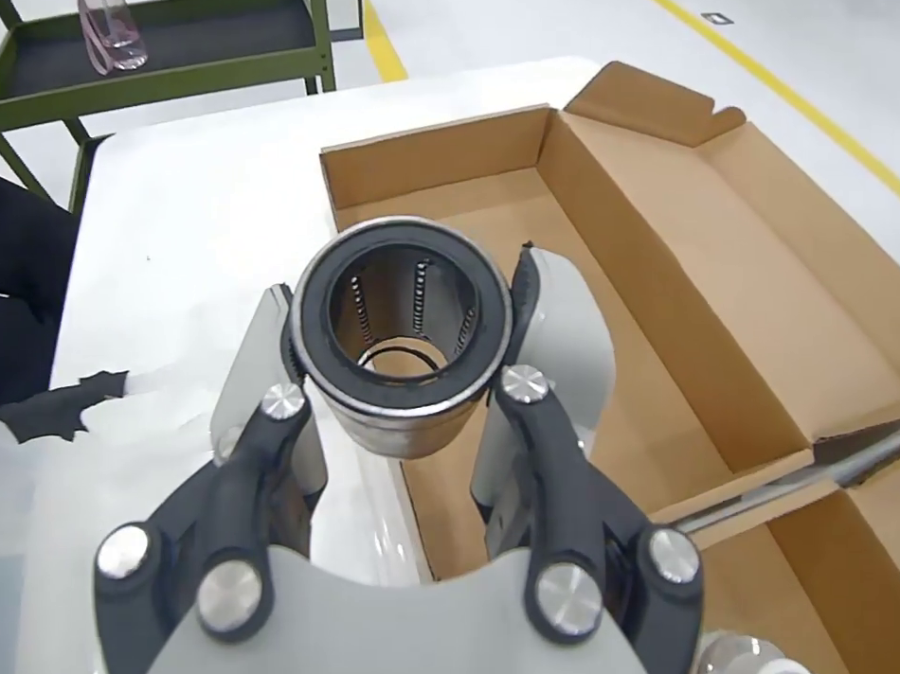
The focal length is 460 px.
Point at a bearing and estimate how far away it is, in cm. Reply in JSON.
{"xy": [397, 419], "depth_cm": 9.7}
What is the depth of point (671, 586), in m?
0.062
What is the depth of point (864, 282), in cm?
34.9
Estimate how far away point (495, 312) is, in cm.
10.7
